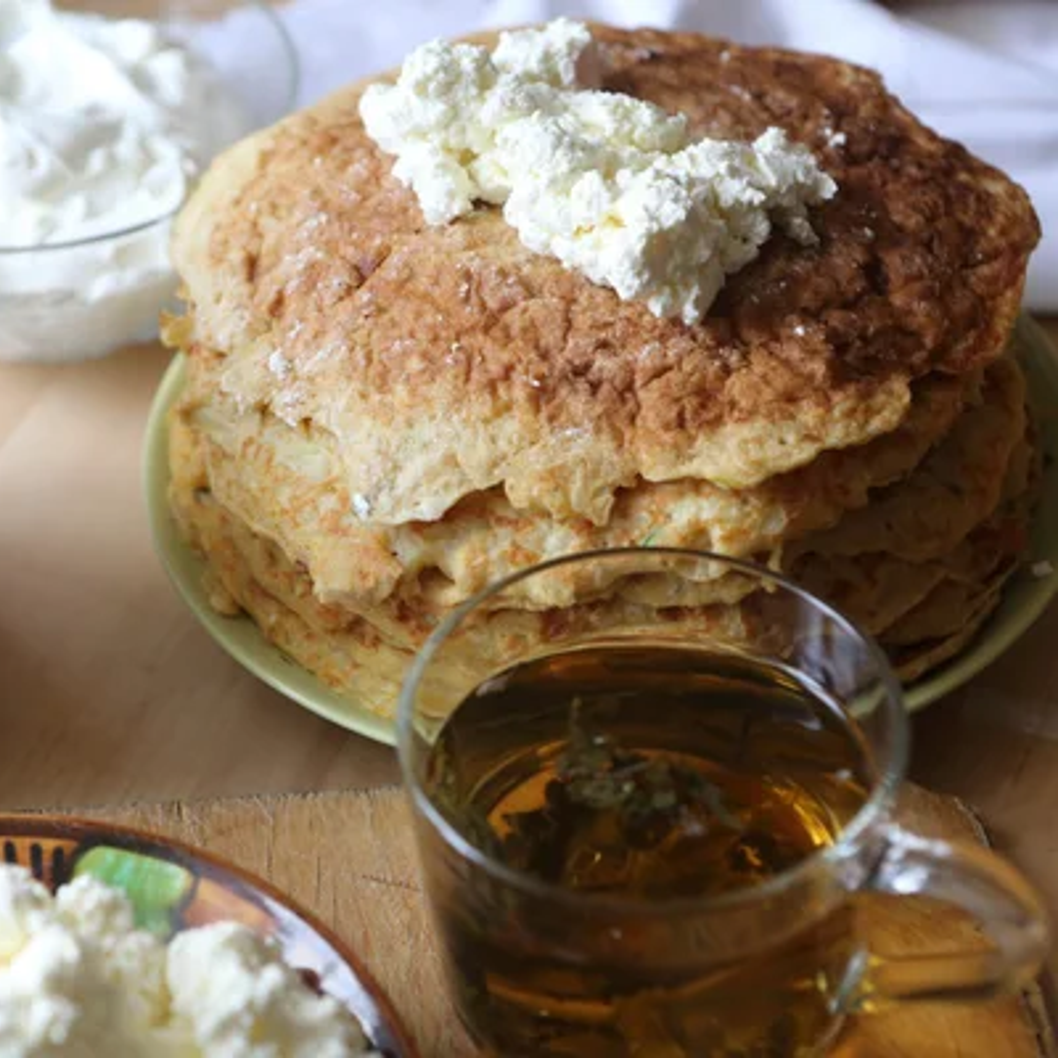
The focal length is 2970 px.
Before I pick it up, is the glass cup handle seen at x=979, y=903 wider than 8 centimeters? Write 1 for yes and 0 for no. 0
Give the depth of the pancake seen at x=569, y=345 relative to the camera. 64.2 centimeters
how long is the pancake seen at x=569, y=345 18.4 centimeters
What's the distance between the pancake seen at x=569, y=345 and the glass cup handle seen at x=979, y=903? 15.6 centimeters
